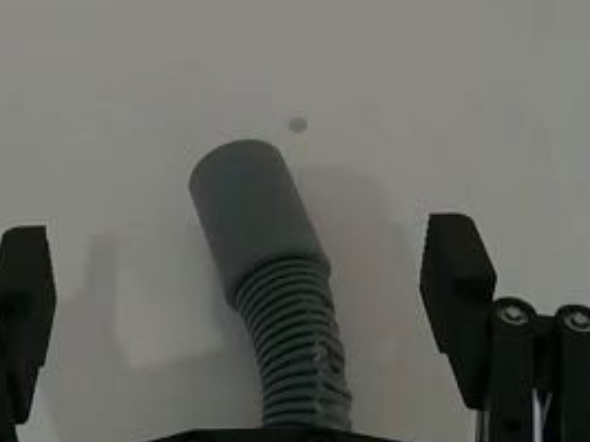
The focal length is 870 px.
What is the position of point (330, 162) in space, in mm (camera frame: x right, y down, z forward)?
(11, -19, 287)

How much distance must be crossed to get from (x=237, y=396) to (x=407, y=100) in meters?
0.116

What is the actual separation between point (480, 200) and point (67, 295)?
0.431ft

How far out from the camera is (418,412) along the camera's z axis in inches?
9.76

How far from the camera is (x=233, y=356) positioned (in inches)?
10.00

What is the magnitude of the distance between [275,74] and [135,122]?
52mm

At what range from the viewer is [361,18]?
316 mm

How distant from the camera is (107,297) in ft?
0.857

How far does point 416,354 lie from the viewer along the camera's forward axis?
256 millimetres

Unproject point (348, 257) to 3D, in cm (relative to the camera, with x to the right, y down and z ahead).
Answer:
(1.6, 1.1, 27.2)

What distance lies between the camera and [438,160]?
0.286 meters

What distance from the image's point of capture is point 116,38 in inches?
12.35

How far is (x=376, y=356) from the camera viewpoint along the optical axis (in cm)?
25.6
